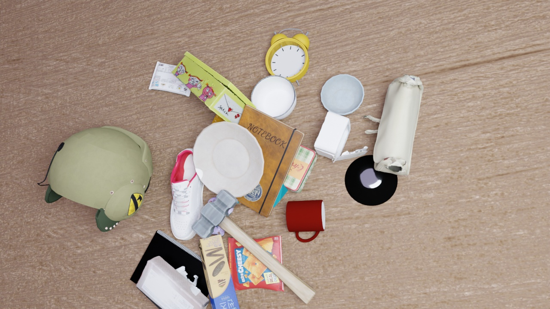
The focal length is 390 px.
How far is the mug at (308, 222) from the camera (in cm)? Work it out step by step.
Opposite edges: (305, 200), (305, 242)
Actual size ≈ 10.0 cm
Apparent size = 242 − 200 = 42 px
Depth = focal length × actual size / apparent size = 390 × 10.0 / 42 = 92.9 cm
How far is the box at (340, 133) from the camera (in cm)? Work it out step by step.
Opposite edges: (319, 131), (367, 151)
Actual size ≈ 12.2 cm
Apparent size = √((367 − 319)² + (151 − 131)²) = 52 px
Depth = focal length × actual size / apparent size = 390 × 12.2 / 52 = 91.5 cm
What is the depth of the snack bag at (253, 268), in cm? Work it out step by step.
Opposite edges: (228, 261), (282, 261)
Actual size ≈ 13.1 cm
Apparent size = 282 − 228 = 54 px
Depth = focal length × actual size / apparent size = 390 × 13.1 / 54 = 94.6 cm
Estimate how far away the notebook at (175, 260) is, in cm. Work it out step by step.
Opposite edges: (141, 257), (208, 294)
Actual size ≈ 19.7 cm
Apparent size = √((208 − 141)² + (294 − 257)²) = 77 px
Depth = focal length × actual size / apparent size = 390 × 19.7 / 77 = 99.8 cm
